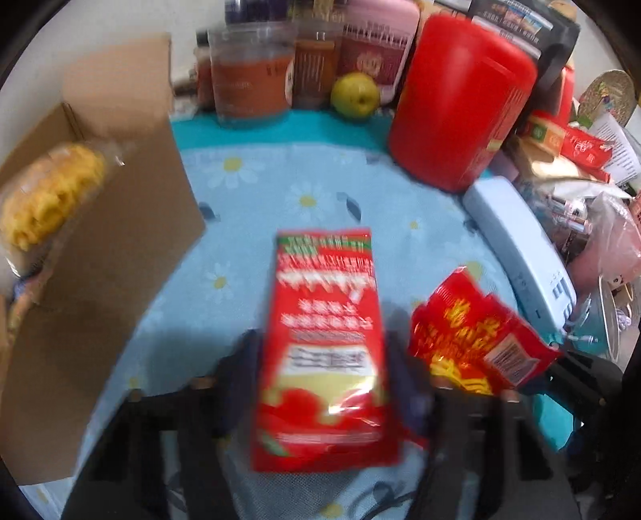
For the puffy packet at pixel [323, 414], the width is 5.3cm.
